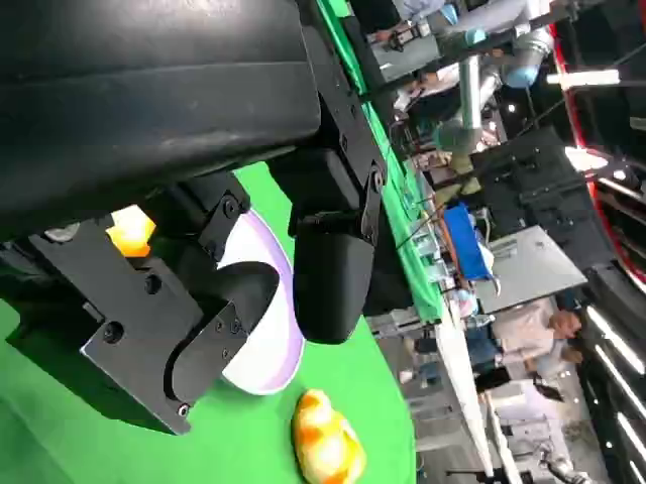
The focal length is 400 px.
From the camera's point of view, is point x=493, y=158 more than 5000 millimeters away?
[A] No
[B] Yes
[A] No
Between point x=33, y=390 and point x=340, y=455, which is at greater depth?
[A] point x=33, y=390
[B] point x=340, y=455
[B] point x=340, y=455
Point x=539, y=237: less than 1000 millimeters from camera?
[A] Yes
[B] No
[B] No
